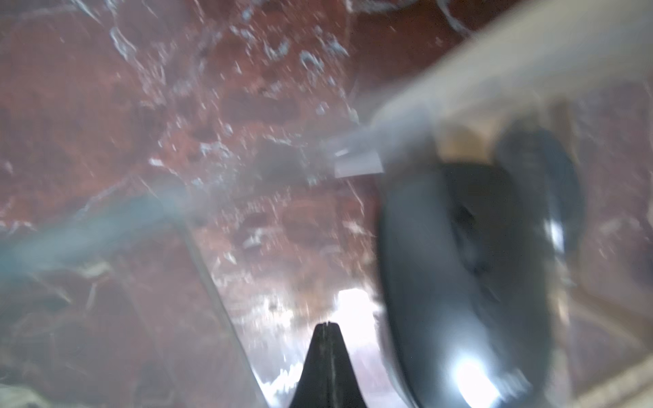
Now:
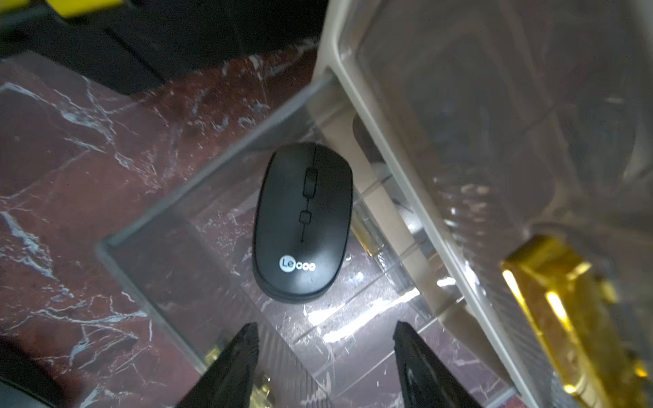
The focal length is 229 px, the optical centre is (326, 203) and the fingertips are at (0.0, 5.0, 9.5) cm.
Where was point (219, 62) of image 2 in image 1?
out of view
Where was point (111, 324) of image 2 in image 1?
[34, 270]
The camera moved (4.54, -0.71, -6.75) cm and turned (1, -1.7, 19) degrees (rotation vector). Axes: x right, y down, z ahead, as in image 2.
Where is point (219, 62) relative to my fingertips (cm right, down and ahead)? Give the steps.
Match in image 1: out of view, so can't triangulate
Depth by eye ~ 21.9 cm
Right of the camera ~ -10.3 cm
Down from the camera ~ -12.7 cm
From the fingertips = (right, down, depth) - fingertips = (-10.3, -12.7, 21.9) - (0.0, 5.0, 9.5) = (-10.3, -17.7, 12.4) cm
Would the fingertips close on that exact spot? no
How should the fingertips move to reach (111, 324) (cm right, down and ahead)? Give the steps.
Match in image 1: (34, 270)
Lens distortion: small, but non-square pixels can throw off triangulation
Depth by eye ~ 22.4 cm
Right of the camera ~ -21.1 cm
Down from the camera ~ 11.2 cm
From the fingertips = (right, down, depth) - fingertips = (-21.1, 11.2, 22.4) - (0.0, 5.0, 9.5) = (-21.1, 6.2, 12.9) cm
Would the fingertips close on that exact spot? no
